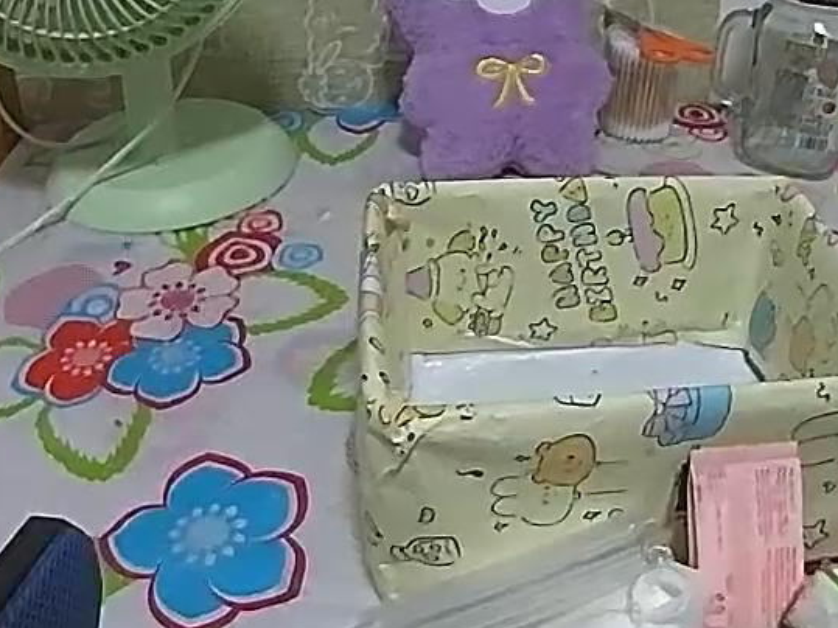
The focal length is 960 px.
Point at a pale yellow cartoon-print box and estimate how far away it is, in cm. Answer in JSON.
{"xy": [742, 265], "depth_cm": 44.6}
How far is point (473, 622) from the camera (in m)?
0.324
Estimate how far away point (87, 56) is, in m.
0.492
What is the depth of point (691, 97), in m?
0.751
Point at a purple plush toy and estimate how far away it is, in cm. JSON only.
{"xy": [492, 5], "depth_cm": 60.0}
